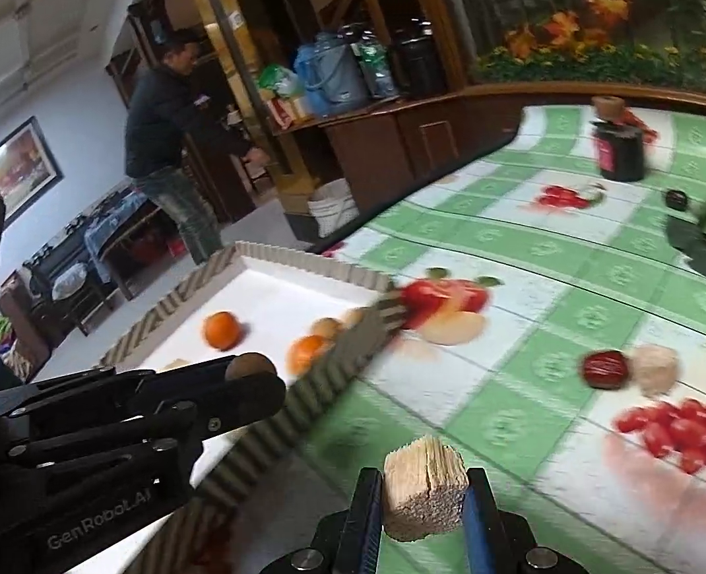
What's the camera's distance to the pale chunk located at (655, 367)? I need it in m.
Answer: Approx. 0.152 m
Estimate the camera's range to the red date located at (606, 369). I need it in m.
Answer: Approx. 0.172 m
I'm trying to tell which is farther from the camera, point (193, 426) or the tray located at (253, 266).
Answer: The tray located at (253, 266)
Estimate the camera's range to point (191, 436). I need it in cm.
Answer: Approx. 12.0 cm
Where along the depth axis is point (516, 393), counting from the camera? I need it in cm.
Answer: Approx. 19.9 cm
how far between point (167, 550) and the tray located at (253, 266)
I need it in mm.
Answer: Approx. 292 mm
